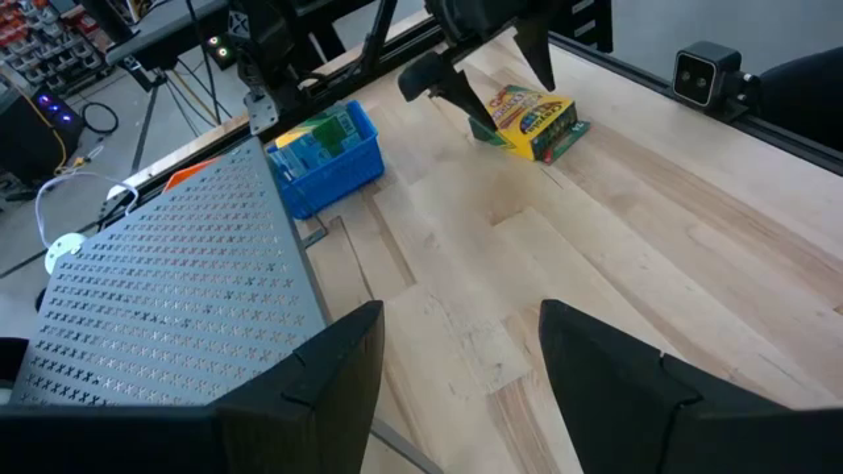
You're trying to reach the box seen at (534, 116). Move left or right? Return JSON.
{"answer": "right"}
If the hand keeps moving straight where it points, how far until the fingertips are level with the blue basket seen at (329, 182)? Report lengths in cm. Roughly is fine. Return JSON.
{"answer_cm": 39}
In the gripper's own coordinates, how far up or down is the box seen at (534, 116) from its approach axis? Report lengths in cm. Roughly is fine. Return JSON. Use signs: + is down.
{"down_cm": -3}
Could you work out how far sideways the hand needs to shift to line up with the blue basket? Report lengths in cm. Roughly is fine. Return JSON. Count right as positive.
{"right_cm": -12}
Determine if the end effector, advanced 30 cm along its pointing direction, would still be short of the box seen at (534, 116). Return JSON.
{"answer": true}
